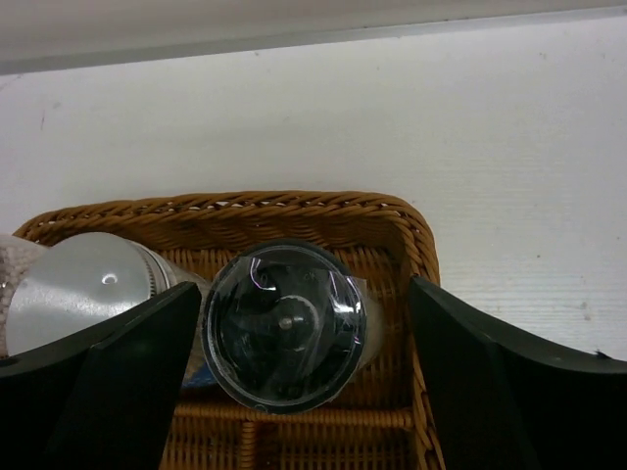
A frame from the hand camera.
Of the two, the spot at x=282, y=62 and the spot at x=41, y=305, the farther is the spot at x=282, y=62.
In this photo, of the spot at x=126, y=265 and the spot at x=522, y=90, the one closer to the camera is the spot at x=126, y=265.
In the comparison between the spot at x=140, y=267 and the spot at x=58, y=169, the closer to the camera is the spot at x=140, y=267.
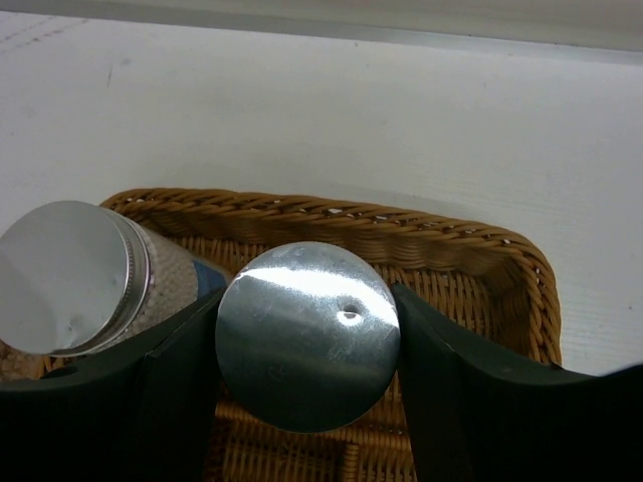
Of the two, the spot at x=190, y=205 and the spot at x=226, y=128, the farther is the spot at x=226, y=128.
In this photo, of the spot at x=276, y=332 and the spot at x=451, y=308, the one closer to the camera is the spot at x=276, y=332.
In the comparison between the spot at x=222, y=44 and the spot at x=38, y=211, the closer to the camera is the spot at x=38, y=211.
